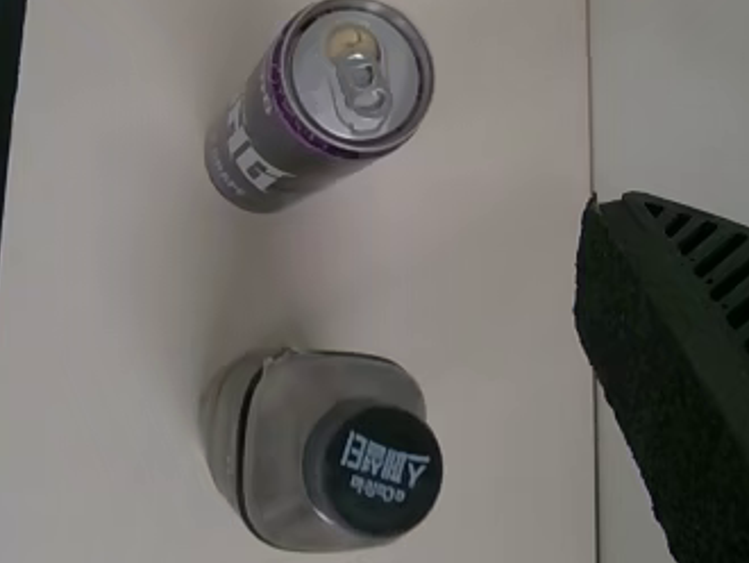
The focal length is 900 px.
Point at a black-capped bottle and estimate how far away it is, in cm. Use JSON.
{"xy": [323, 450], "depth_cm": 26.1}
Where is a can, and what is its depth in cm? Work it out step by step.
Pixel: (339, 91)
Edge pixels: (264, 55), (372, 163)
Span in the image = sqrt((372 - 264)^2 + (163 - 55)^2) = 153 px
Real span: about 5.1 cm
Depth = focal length * real span / span in the image = 900 * 5.1 / 153 = 30.0 cm
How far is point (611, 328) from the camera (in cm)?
10.4
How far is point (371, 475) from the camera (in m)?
0.261
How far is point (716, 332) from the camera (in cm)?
8.4
